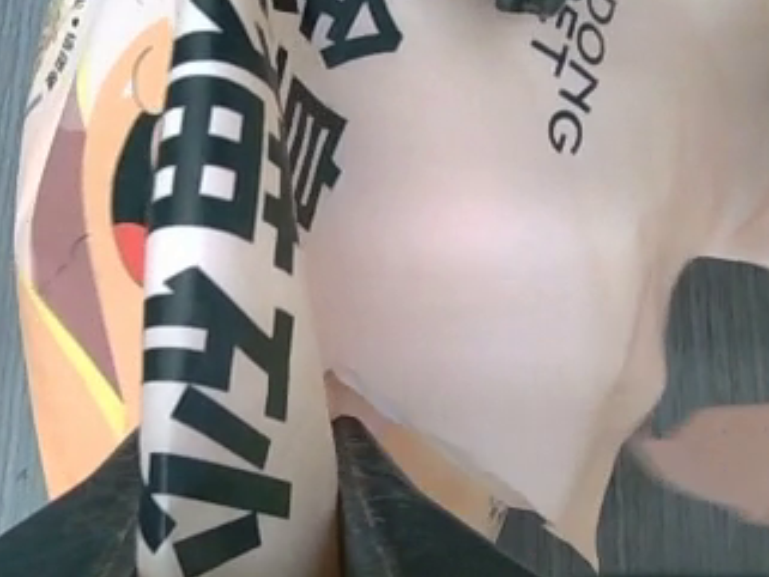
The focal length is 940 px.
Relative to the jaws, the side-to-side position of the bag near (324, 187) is 0.4 inches to the right.
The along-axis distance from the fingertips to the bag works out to 0.7 inches.
